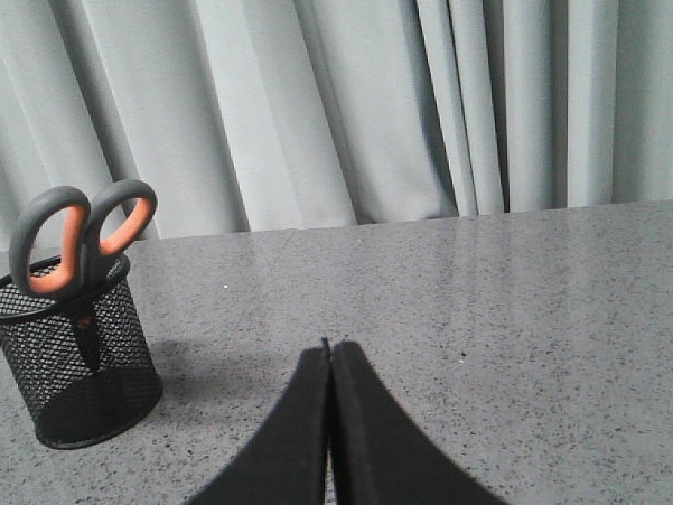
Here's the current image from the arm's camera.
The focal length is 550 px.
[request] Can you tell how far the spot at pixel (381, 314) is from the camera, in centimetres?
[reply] 43.4 cm
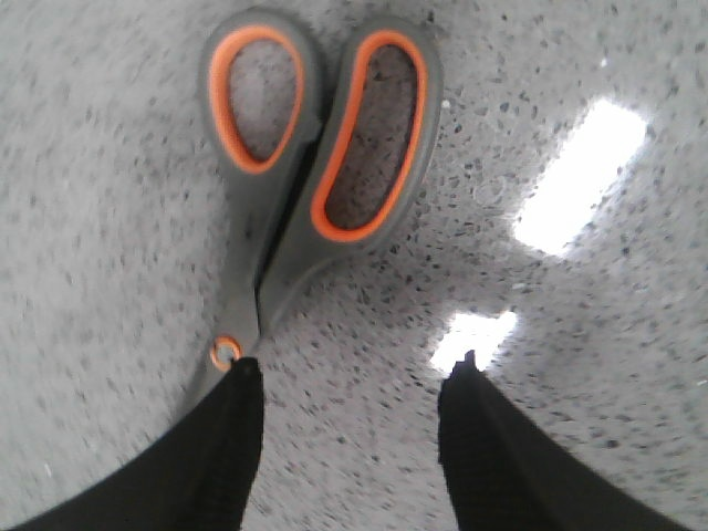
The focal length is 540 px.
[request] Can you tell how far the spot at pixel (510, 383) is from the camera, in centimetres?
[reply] 18.2 cm
